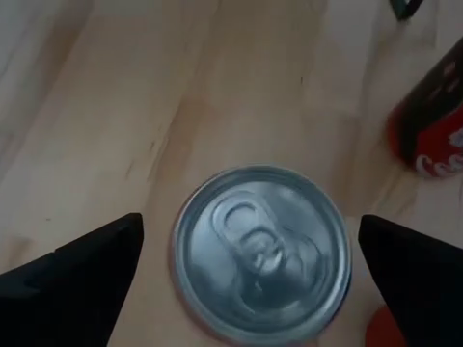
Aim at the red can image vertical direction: Up
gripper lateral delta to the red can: 113 millimetres right
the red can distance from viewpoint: 162 millimetres
